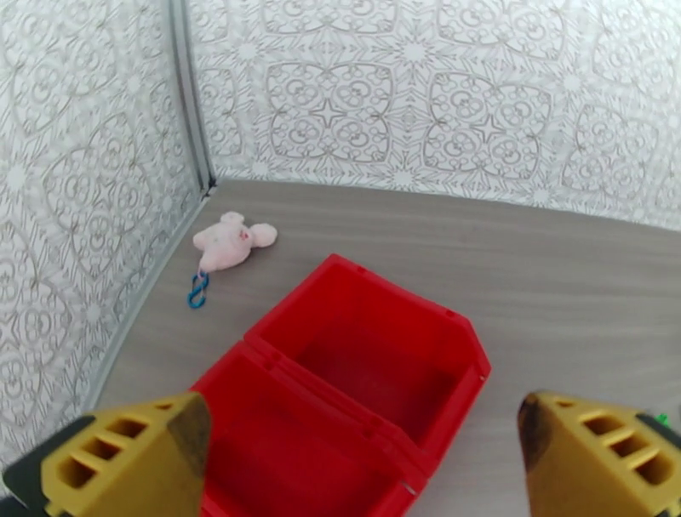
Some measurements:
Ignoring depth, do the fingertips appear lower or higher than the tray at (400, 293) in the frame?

Lower

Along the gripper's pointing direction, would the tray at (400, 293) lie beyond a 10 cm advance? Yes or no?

Yes

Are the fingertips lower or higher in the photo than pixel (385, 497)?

Higher

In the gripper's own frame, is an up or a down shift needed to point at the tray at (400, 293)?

Down

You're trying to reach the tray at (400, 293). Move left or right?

Right

